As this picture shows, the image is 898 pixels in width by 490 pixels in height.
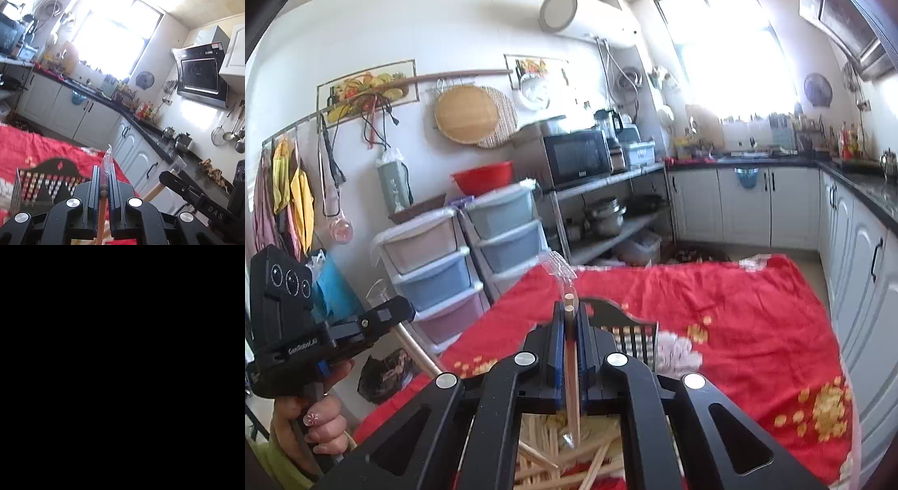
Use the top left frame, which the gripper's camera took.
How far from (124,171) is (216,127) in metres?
0.910

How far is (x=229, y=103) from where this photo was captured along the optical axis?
1265mm

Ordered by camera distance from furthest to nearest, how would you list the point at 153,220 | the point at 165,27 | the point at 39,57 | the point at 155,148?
the point at 165,27 > the point at 39,57 > the point at 155,148 > the point at 153,220

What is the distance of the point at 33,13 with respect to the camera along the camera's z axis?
150.7 cm

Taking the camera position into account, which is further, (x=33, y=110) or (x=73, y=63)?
(x=73, y=63)

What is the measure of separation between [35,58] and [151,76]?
1758mm

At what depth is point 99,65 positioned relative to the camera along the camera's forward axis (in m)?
2.478

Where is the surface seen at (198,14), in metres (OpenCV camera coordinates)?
(1.253, -1.689, 1.968)

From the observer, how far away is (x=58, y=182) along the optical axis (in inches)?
12.33

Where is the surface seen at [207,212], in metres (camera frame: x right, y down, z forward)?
(0.094, 0.091, 0.139)

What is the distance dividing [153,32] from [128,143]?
210.3 centimetres

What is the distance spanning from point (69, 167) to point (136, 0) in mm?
3108

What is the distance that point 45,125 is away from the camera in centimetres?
193.6

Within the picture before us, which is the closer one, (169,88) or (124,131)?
(124,131)

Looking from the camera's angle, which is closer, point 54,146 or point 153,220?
point 153,220

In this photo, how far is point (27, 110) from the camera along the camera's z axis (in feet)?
5.983

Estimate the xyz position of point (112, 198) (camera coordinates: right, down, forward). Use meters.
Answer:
(-0.005, 0.041, 0.082)

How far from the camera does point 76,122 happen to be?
6.561 feet

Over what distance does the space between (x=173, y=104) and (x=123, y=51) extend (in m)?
1.176

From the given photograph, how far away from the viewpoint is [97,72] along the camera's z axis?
2.442 meters

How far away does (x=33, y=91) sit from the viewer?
1776 mm

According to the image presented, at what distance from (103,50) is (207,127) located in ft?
6.204

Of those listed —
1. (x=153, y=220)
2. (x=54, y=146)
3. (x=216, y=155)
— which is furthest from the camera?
(x=216, y=155)
